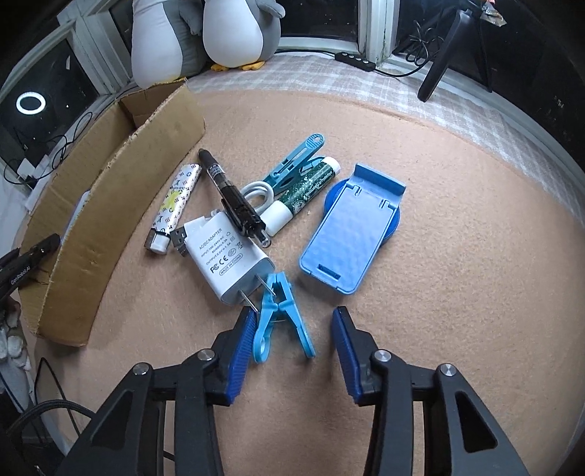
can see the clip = Yes
